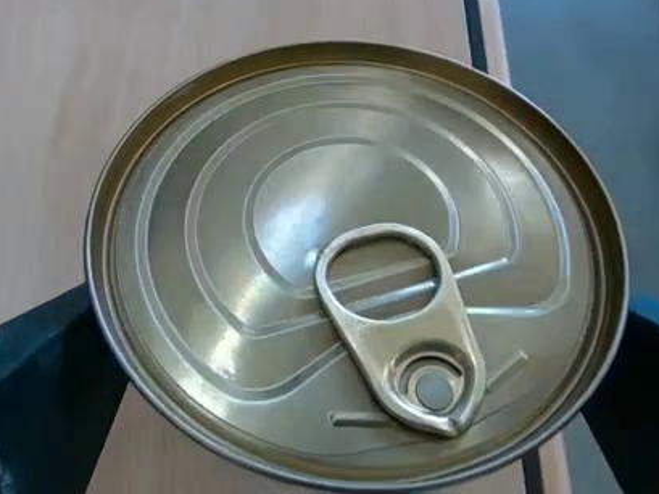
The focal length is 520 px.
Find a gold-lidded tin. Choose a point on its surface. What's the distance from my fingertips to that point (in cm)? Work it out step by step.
Where the fingertips would meet: pixel (354, 294), depth ≈ 10.9 cm
Gold-lidded tin: pixel (318, 140), depth ≈ 9.2 cm
Forward = object depth − fingertip depth = 9.2 − 10.9 = -1.7 cm
Right of the fingertips ≈ -0.8 cm
Down from the fingertips ≈ -3.0 cm
Total distance = √(forward² + right² + down²) = √((-1.7)² + (-0.8)² + (-3.0)²) = 3.5 cm
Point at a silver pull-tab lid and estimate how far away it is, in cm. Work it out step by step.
Position in the image: (414, 351)
Edge pixels: (358, 229), (460, 432)
Apparent size = √((460 − 358)² + (432 − 229)²) = 227 px
True size ≈ 3.3 cm
Distance from the camera = focal length × true size / apparent size = 520 × 3.3 / 227 = 7.6 cm
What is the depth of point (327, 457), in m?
0.072
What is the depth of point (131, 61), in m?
0.190
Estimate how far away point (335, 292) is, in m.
0.082
